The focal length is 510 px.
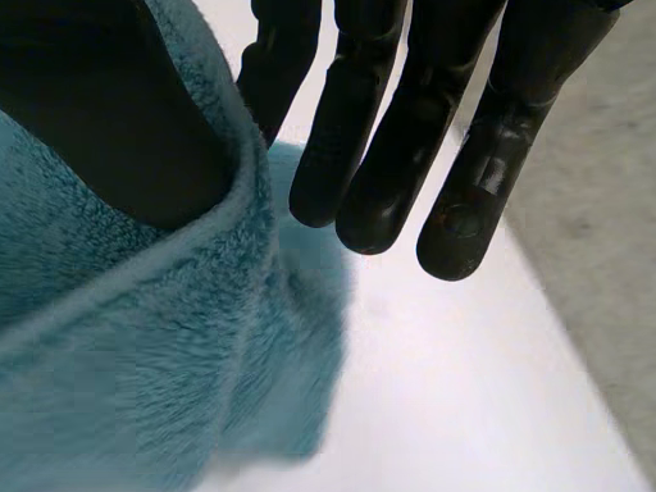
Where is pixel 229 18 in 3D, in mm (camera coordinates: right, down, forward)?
(-85, -197, 437)

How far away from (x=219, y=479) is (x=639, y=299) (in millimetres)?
546

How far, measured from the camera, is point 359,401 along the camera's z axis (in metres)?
0.324

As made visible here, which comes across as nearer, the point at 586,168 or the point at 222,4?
the point at 222,4

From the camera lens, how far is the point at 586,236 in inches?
24.33

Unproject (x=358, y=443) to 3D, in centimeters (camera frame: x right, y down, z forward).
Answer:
(1.9, 12.3, 30.9)

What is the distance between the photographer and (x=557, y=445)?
50.4 cm

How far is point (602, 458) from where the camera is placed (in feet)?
1.837

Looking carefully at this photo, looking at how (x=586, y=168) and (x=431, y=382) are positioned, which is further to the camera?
(x=586, y=168)

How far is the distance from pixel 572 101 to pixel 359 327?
1.399 ft

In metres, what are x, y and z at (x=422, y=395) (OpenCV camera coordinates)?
(0.070, 0.111, 0.376)

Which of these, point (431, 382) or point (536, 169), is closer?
point (431, 382)

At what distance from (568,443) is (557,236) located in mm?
247

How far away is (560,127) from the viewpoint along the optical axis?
61.8cm

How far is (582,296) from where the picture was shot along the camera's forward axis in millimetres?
631

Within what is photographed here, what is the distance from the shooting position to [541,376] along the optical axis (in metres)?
0.540

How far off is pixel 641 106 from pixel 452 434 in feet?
1.383

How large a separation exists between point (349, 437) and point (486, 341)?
226mm

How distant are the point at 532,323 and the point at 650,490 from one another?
0.253 m

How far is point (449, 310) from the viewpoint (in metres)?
0.456

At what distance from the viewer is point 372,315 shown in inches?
14.56
